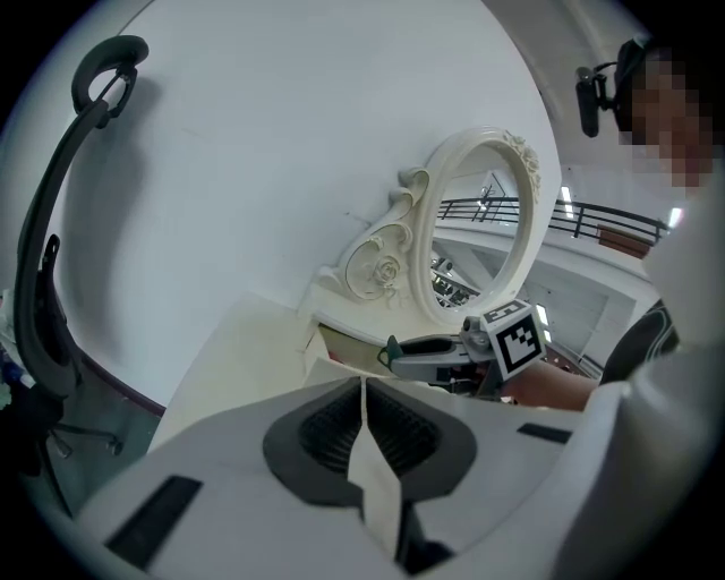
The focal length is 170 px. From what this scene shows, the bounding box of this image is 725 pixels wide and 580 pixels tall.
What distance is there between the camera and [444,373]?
0.628ft

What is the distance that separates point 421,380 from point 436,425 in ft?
0.596

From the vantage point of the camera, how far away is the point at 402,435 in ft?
0.213

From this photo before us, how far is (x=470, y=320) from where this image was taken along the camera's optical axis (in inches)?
8.57

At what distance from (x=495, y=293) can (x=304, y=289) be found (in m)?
0.657

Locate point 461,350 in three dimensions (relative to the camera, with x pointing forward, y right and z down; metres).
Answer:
(0.201, 0.130, 0.078)

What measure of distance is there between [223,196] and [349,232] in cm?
27.5

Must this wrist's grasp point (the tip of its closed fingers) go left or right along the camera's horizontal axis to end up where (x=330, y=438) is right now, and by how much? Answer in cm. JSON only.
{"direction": "left", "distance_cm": 2.3}

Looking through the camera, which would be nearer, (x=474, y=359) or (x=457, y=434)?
(x=457, y=434)

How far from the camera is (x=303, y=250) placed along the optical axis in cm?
34.8

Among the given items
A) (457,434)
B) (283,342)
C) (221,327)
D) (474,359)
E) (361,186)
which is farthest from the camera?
(361,186)

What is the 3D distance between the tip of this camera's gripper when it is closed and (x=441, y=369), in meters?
0.130

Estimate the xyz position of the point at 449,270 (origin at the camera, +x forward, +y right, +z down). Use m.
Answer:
(3.949, 2.137, -0.523)

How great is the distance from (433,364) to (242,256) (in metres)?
0.395

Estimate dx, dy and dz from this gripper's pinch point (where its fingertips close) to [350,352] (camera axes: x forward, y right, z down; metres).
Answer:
(0.193, -0.030, 0.060)

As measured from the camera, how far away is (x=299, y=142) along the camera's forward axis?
0.268 meters

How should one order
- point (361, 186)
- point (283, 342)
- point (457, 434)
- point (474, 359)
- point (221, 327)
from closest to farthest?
point (457, 434)
point (474, 359)
point (221, 327)
point (283, 342)
point (361, 186)

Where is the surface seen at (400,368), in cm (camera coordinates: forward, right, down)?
(21.6, 5.1, 10.5)

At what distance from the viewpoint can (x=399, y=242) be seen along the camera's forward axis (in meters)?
0.364

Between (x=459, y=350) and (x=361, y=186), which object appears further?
(x=361, y=186)

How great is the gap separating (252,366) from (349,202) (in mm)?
348

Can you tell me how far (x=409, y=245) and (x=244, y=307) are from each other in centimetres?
36.7

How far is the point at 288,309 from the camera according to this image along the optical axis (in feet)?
1.213

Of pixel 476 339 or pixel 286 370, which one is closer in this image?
pixel 476 339

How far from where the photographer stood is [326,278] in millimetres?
346

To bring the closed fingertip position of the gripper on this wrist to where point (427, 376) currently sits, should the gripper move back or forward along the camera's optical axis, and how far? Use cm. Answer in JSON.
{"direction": "forward", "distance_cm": 9.3}

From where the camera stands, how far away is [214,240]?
0.281 meters
